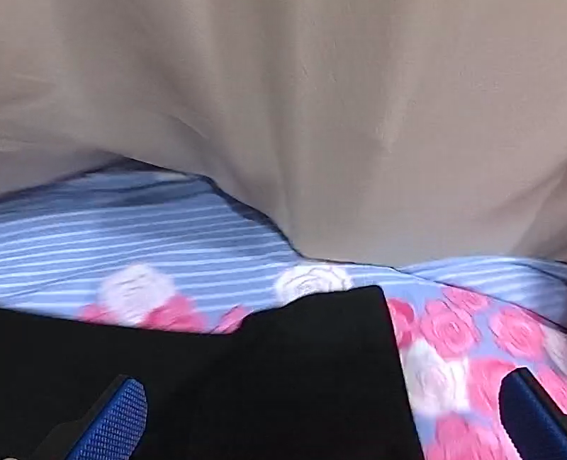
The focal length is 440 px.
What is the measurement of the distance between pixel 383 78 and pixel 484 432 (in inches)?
5.99

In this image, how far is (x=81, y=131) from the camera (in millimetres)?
158

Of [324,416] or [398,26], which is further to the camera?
[324,416]

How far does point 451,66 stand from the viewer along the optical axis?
117 millimetres

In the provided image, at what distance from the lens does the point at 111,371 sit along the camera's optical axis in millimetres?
182

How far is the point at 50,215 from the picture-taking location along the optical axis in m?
0.240

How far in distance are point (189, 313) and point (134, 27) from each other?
0.443 feet

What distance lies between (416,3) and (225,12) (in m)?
0.051

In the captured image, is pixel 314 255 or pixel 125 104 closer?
pixel 125 104

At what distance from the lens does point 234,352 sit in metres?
0.194

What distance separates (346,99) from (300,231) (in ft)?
0.284

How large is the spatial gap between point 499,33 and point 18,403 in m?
0.233

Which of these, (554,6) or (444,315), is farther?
(444,315)

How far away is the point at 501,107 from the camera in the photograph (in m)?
0.127

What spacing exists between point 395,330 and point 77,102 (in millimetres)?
170

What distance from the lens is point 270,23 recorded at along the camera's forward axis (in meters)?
0.112

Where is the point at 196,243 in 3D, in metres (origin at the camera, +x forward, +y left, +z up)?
(0.232, 0.046, -0.007)

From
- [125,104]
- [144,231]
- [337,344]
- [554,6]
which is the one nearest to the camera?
[554,6]

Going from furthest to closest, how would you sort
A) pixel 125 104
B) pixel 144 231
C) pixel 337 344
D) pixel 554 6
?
pixel 144 231
pixel 337 344
pixel 125 104
pixel 554 6

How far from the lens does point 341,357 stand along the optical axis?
191 millimetres

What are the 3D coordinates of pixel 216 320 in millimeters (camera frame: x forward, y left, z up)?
(205, 32, -43)

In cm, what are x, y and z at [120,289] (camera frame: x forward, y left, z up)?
(21.3, 8.4, -2.9)

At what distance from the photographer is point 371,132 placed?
0.146m
